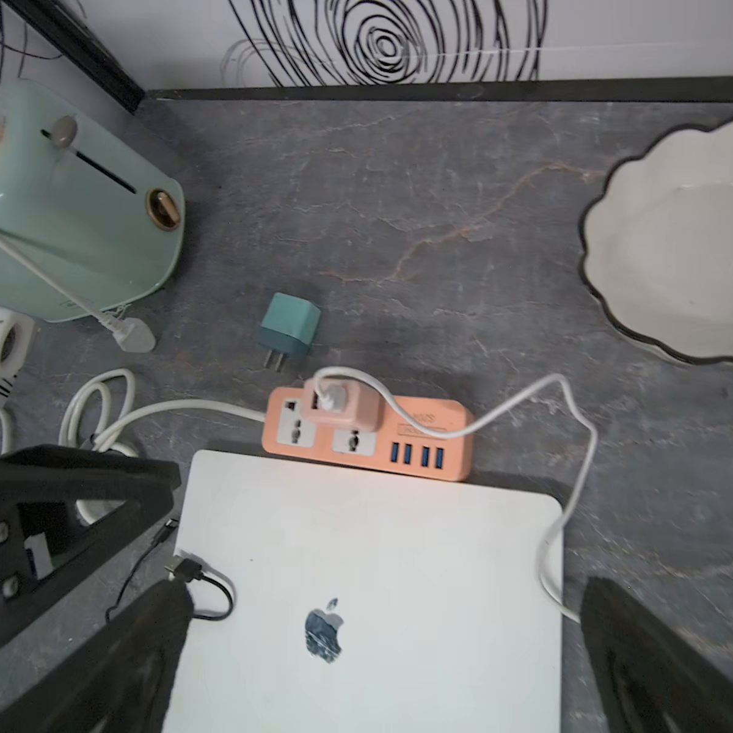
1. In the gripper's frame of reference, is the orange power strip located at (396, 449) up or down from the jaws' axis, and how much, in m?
0.085 m down
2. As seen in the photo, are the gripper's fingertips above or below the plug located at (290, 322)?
below
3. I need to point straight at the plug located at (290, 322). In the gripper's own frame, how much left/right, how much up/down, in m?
0.083 m to the left / 0.036 m down
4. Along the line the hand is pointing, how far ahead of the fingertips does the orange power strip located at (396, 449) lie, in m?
0.164 m
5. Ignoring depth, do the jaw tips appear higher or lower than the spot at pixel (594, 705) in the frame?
higher
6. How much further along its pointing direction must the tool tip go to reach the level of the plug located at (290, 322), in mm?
260 mm
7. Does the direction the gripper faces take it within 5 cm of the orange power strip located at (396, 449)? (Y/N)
N
